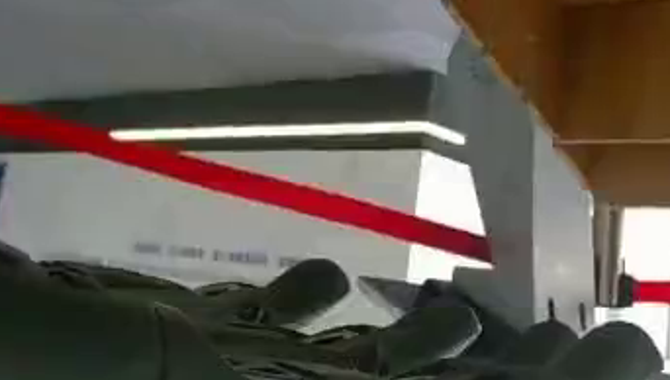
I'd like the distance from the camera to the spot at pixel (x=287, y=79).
376.2cm or so.
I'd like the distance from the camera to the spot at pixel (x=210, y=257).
393.9cm or so.
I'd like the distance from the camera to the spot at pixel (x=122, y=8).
309.9cm or so.
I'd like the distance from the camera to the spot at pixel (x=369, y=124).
350.9cm or so.
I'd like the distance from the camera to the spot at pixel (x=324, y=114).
364.5cm or so.
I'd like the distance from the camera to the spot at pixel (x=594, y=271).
148.1cm or so.
